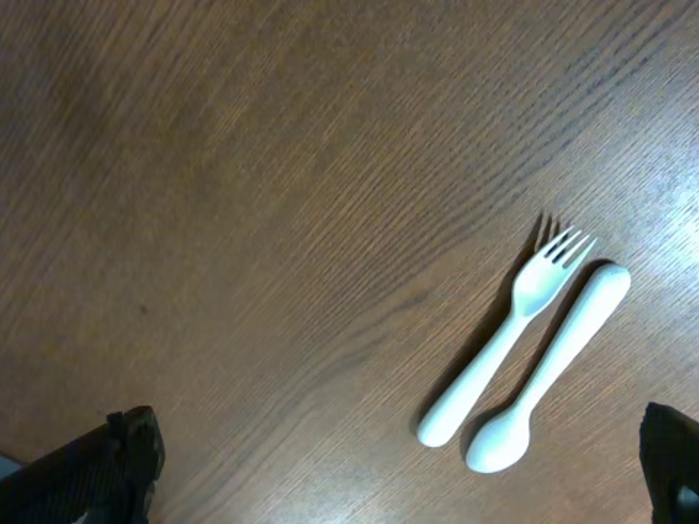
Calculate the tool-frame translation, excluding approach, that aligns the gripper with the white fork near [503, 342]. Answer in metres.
The sideways and vertical offset from the gripper's axis to the white fork near [503, 342] is 0.063 m right and 0.081 m down.
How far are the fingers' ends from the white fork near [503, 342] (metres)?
approx 0.183 m
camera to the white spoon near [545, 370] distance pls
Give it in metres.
Maybe 0.276 m.
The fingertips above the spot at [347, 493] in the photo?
Yes.
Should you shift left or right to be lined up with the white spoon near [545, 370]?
That's right.
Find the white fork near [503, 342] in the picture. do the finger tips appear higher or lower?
In the picture, the finger tips appear lower than the white fork near [503, 342].
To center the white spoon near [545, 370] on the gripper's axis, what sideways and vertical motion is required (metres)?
It's 0.091 m right and 0.102 m down in the gripper's frame.
